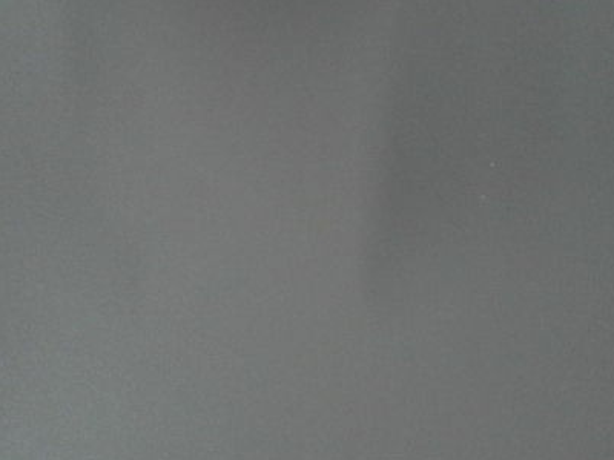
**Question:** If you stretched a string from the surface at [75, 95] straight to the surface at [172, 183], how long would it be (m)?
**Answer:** 0.046

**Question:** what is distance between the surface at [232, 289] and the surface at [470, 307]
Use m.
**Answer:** 0.084

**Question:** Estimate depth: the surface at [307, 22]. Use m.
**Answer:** 0.246

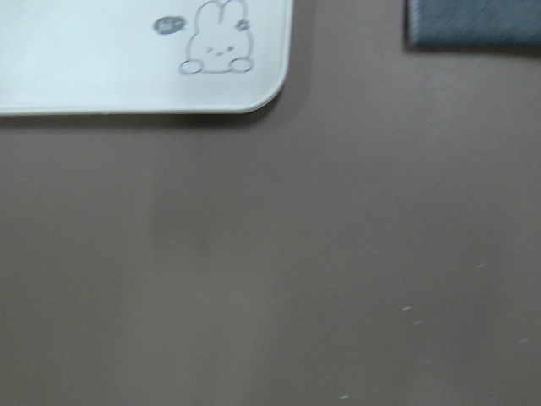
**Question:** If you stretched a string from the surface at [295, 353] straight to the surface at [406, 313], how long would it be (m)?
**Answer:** 0.079

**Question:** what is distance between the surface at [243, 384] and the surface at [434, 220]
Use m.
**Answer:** 0.172

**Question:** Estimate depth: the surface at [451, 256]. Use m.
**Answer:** 0.257

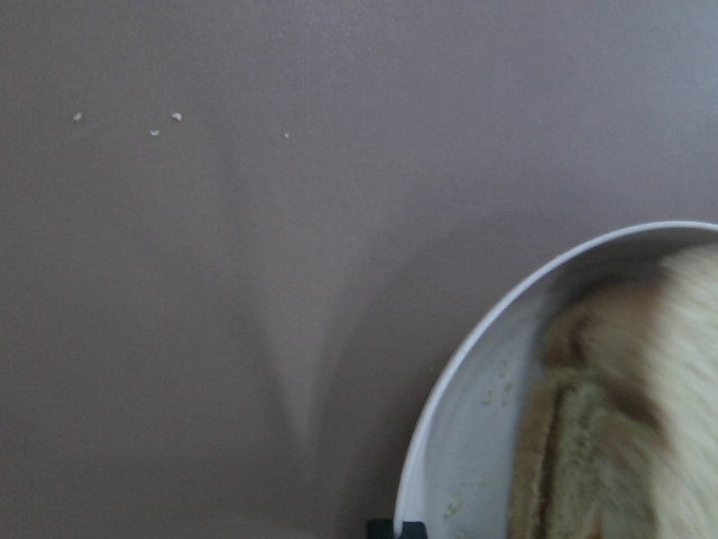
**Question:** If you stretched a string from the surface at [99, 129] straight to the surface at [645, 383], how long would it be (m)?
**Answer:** 0.187

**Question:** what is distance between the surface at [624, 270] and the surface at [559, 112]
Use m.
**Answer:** 0.073

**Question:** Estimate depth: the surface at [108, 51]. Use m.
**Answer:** 0.162

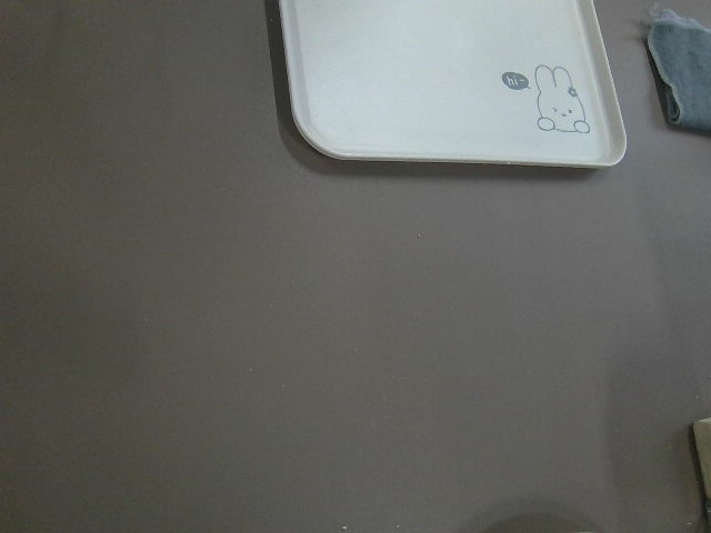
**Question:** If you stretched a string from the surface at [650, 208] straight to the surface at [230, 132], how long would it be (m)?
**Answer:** 0.378

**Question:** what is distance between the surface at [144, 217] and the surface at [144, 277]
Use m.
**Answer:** 0.035

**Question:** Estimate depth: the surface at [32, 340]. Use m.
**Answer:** 0.262

